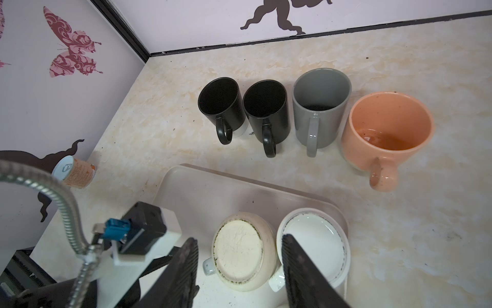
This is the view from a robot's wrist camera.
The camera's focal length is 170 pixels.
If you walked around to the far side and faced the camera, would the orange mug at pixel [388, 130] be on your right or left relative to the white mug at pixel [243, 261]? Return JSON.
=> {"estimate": "left"}
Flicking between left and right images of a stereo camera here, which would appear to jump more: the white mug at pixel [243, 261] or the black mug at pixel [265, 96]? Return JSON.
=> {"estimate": "the white mug"}
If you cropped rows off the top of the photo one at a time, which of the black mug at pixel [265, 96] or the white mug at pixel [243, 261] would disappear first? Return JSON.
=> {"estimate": "the black mug"}
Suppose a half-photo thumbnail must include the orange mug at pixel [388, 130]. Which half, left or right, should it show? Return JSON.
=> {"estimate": "right"}
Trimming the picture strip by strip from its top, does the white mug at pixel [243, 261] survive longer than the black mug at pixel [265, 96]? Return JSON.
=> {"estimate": "yes"}
